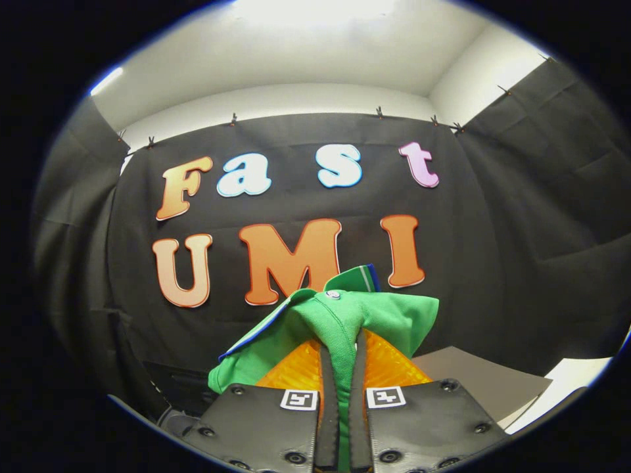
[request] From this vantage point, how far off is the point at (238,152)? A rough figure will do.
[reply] 90 centimetres
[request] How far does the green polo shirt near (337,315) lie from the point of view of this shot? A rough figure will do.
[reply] 13 centimetres
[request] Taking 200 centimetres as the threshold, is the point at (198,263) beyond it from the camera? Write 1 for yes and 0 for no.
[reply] 0
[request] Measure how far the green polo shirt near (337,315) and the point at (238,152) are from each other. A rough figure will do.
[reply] 101 centimetres
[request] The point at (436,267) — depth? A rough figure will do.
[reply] 75 centimetres
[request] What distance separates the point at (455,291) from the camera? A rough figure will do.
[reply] 71 centimetres
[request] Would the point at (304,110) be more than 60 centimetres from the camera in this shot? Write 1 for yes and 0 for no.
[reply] 1
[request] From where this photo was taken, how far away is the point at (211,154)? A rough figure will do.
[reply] 90 centimetres
